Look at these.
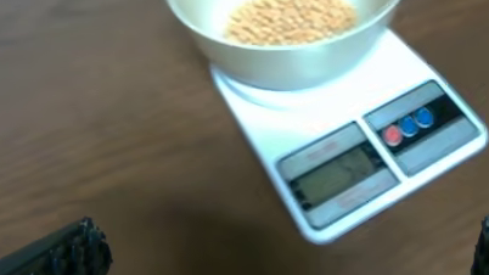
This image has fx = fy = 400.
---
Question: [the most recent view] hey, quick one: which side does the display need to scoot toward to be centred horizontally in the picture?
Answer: left

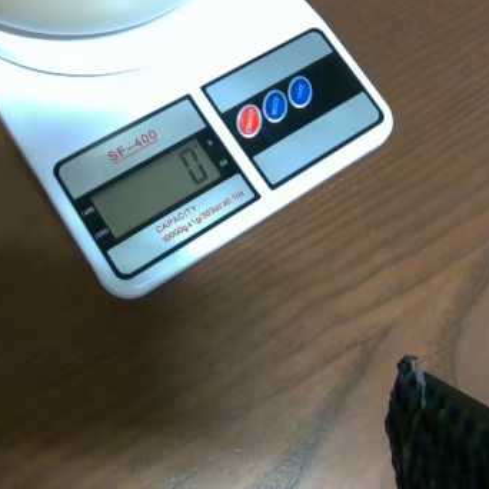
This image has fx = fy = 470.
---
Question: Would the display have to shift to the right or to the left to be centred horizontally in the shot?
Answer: right

